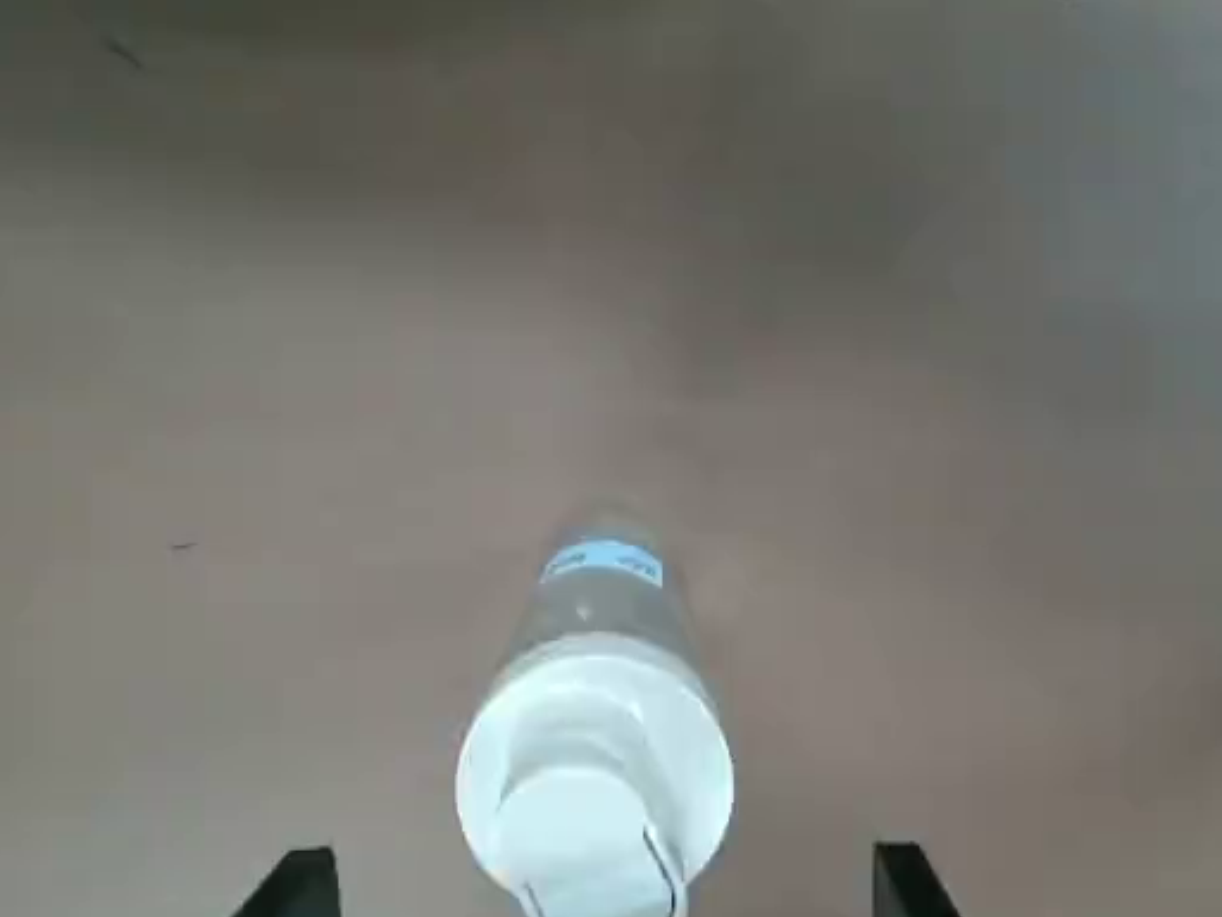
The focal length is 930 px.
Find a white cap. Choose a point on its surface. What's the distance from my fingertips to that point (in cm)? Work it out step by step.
Where the fingertips would meet: at (614, 853), depth ≈ 15.6 cm
White cap: at (596, 758), depth ≈ 16.7 cm
Forward = object depth − fingertip depth = 16.7 − 15.6 = 1.1 cm
Right of the fingertips ≈ -0.4 cm
Down from the fingertips ≈ -1.3 cm
Straight-line distance = √(forward² + right² + down²) = √(1.1² + (-0.4)² + (-1.3)²) = 1.7 cm
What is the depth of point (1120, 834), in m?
0.449
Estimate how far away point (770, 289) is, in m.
0.405
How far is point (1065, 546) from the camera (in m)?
0.428
